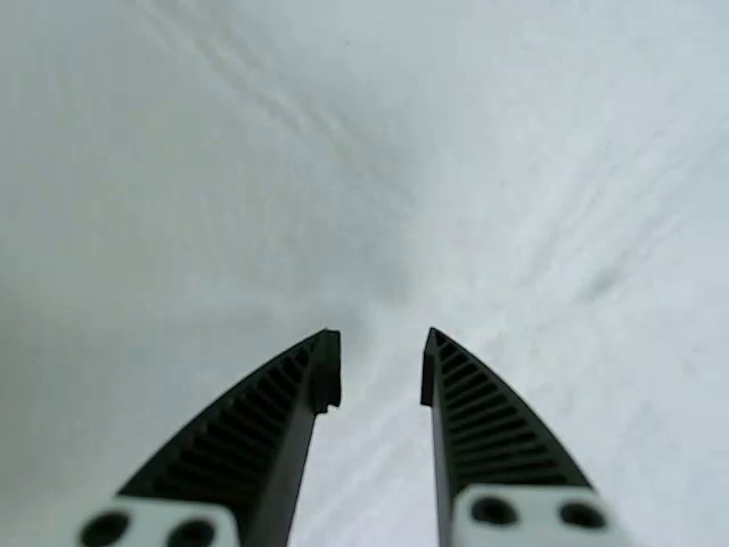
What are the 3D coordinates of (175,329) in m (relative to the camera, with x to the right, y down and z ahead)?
(-0.052, 0.016, 0.142)

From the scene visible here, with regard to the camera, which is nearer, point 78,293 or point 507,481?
point 507,481

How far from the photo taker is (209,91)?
14.0cm

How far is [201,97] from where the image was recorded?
0.458ft

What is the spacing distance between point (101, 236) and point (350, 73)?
8.1 cm

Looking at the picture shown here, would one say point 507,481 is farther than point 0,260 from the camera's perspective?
No

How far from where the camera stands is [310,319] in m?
0.144

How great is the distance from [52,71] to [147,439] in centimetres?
10.2

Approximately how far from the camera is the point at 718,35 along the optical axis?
0.490 ft

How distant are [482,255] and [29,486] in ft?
0.464

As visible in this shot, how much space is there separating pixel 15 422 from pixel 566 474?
14.0cm

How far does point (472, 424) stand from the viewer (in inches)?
3.74

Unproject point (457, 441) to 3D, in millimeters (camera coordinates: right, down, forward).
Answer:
(16, 30, 91)

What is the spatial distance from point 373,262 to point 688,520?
12.3cm

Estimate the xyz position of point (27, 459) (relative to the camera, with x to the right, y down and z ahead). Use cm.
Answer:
(-9.2, 5.1, 14.1)

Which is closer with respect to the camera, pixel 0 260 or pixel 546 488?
pixel 546 488

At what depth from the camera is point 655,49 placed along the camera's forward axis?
0.485 feet

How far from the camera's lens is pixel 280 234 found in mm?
143

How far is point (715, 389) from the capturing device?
0.501 ft

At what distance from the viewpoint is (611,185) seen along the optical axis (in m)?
0.148
